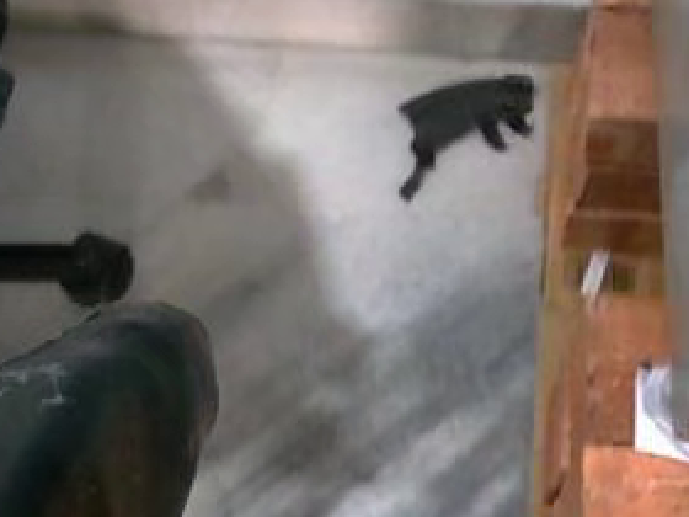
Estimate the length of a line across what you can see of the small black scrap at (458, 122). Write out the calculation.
True size ≈ 12.8 cm
Endpoints: (411, 149), (532, 82)
Apparent size = √((532 - 411)² + (149 - 82)²) = 138 px
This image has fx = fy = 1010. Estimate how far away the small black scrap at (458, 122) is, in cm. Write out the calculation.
Depth = focal length × true size / apparent size = 1010 × 12.8 / 138 = 93.7 cm
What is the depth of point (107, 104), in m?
0.901
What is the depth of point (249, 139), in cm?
89.1
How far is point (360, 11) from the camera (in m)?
0.886
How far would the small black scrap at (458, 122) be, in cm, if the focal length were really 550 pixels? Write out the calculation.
Depth = focal length × true size / apparent size = 550 × 12.8 / 138 = 51.0 cm
